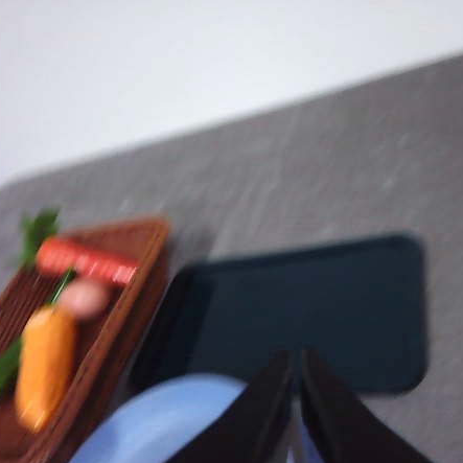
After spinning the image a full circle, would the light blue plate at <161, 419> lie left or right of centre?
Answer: left
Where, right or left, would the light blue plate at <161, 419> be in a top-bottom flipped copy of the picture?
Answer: left
